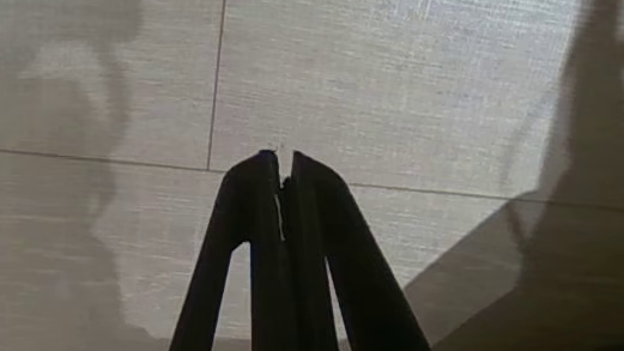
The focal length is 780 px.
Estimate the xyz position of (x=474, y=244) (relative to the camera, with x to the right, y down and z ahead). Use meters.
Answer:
(0.096, 0.042, 0.479)

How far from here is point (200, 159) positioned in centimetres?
44.1

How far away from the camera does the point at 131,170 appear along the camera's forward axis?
0.439m

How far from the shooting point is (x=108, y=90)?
42.1 cm

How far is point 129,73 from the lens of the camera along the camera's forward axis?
16.50 inches

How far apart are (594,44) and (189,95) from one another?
0.721 ft

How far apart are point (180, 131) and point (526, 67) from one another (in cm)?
19.2

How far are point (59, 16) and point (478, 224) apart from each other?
268mm

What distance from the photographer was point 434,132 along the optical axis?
451mm

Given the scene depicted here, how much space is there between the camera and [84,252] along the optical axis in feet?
1.491

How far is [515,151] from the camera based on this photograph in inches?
18.08

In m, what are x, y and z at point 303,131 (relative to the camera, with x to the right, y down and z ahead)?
(-0.006, -0.025, 0.442)

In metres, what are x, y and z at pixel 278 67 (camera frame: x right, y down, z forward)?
(-0.019, -0.059, 0.427)

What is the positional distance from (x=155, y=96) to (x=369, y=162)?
0.417 feet

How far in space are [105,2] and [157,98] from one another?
5.8 centimetres

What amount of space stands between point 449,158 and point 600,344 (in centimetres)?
16.7

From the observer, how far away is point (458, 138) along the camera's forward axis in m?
0.453

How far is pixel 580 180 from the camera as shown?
0.471 m
